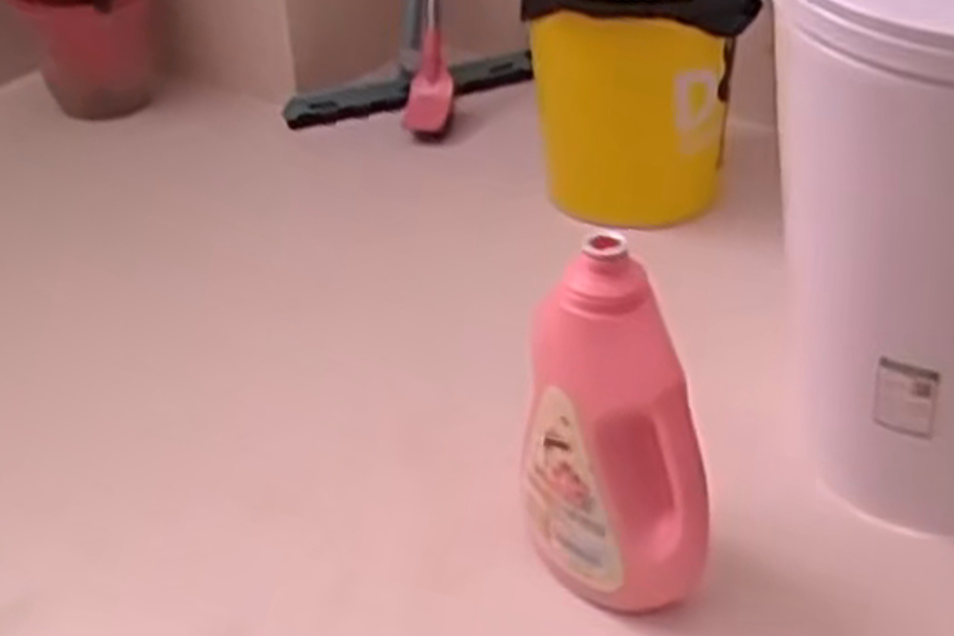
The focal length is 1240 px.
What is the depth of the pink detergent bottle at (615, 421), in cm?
84.5
